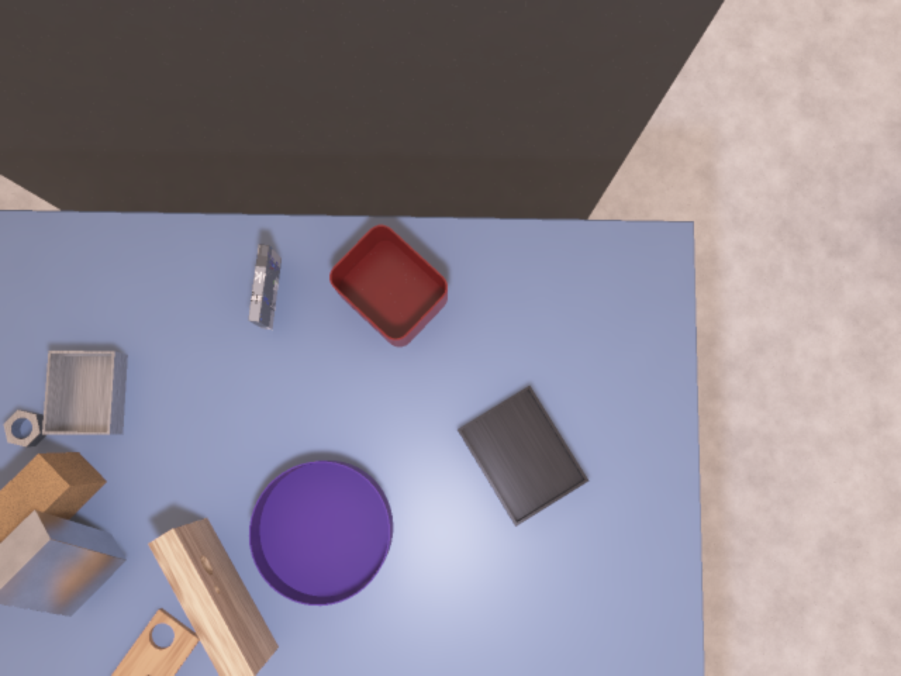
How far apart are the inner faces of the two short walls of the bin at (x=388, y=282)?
About 92 mm
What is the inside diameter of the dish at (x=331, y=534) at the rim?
About 127 mm
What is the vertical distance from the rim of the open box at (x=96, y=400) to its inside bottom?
About 29 mm
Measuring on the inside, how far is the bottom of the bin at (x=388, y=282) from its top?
About 52 mm
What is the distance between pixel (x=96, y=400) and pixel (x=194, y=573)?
About 222 mm
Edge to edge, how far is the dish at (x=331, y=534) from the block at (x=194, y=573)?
About 30 mm
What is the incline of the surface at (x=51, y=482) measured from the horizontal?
About 0°
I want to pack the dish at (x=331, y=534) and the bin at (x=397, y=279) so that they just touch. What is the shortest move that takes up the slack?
About 124 mm
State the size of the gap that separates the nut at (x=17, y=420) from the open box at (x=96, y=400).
About 9 mm
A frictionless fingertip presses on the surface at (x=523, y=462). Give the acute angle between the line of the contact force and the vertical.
About 0°
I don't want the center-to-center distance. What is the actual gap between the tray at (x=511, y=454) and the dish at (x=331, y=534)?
About 93 mm
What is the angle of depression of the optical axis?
About 83°
